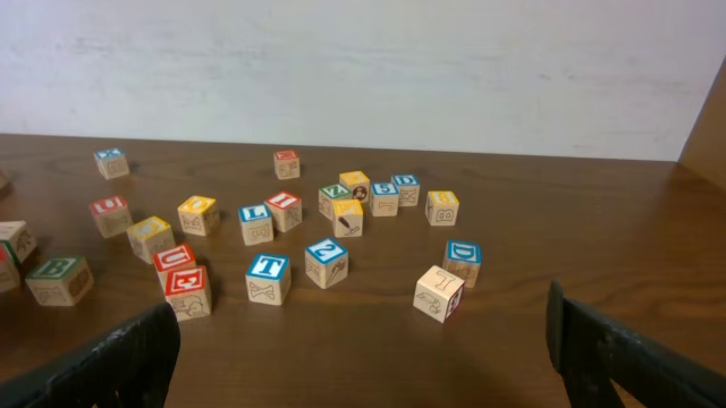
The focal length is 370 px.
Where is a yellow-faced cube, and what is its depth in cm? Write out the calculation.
Position in the image: (442, 202)
Edges: (425, 207), (457, 207)
Span in the image = 457 - 425 = 32 px
True span: about 3.6 cm
Depth = focal length * true span / span in the image = 370 * 3.6 / 32 = 41.6 cm
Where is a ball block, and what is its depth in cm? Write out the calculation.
Position in the image: (59, 281)
Edges: (50, 260), (73, 305)
Span in the image = sqrt((73 - 50)^2 + (305 - 260)^2) = 51 px
True span: about 4.3 cm
Depth = focal length * true span / span in the image = 370 * 4.3 / 51 = 31.2 cm
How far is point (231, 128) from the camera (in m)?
0.605
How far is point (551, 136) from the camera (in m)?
0.621
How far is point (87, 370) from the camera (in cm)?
6.5
